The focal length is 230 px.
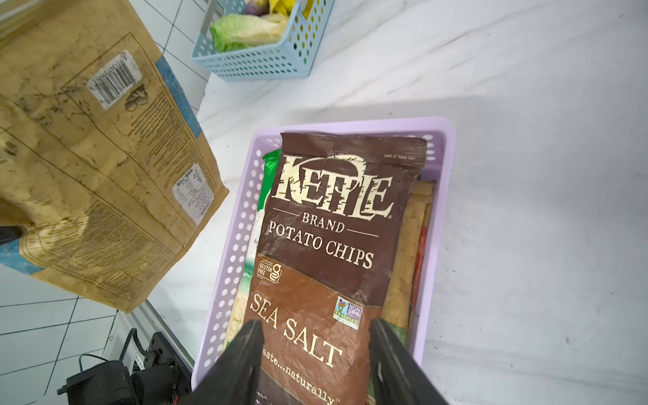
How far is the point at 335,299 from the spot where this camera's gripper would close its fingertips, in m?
0.12

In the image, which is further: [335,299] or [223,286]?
[223,286]

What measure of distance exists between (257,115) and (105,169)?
0.34m

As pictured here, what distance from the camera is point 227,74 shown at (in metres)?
0.51

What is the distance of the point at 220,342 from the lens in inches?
12.60

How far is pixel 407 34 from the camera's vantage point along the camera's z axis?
0.32 metres

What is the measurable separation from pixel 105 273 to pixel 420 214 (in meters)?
0.29

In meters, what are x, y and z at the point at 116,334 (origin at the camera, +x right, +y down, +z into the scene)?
(-0.502, 0.310, 0.570)

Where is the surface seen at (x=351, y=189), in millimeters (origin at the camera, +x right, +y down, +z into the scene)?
(36, -12, 231)

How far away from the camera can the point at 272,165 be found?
30.9 cm

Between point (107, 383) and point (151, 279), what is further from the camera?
point (107, 383)

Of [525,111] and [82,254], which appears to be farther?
[525,111]

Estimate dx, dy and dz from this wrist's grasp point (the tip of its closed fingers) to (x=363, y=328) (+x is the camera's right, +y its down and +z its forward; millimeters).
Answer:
(40, 51, 100)

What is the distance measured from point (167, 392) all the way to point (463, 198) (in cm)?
54.7

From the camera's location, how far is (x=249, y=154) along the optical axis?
32.7 cm

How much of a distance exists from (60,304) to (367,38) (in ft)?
2.66

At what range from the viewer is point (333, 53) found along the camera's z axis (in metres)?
0.39

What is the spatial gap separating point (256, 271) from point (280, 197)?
3.50 inches

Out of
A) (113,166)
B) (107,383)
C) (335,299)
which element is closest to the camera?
(113,166)

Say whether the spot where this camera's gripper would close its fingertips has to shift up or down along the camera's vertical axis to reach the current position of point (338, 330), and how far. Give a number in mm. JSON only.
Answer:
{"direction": "down", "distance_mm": 58}

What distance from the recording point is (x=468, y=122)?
0.26 m

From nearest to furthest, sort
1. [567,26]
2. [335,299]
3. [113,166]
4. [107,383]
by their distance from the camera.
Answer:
[113,166]
[335,299]
[567,26]
[107,383]

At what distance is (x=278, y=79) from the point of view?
0.45 metres

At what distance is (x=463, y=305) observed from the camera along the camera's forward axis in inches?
9.09

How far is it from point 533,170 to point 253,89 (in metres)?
0.48

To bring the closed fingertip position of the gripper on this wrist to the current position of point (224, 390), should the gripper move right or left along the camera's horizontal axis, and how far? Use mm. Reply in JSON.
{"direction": "left", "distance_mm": 24}

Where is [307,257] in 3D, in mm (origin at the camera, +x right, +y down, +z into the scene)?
(-8, 54, 239)
